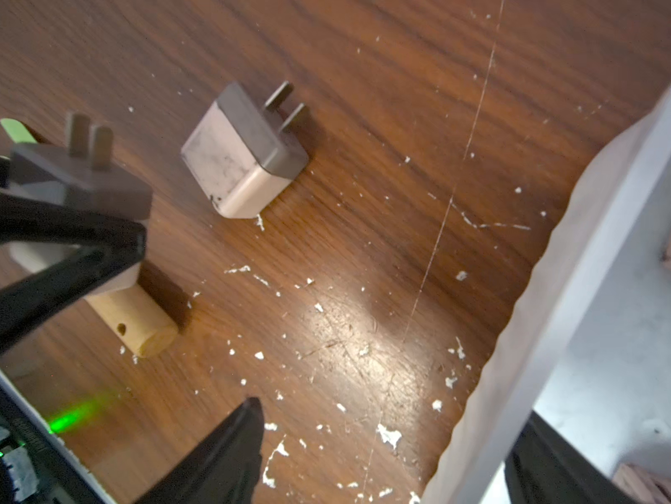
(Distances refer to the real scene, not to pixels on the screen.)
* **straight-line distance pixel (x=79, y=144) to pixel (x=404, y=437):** 0.183 metres
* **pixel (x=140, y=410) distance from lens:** 0.203 metres
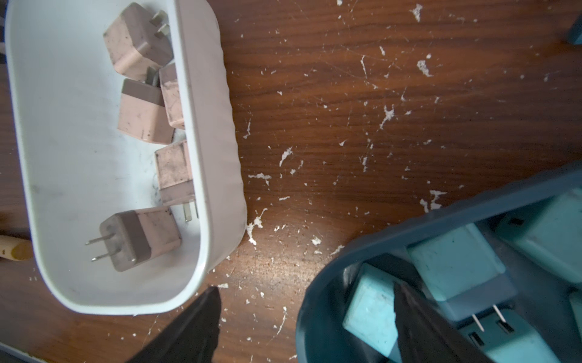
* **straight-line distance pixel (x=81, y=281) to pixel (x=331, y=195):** 0.213 metres
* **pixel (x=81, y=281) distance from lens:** 0.165 metres
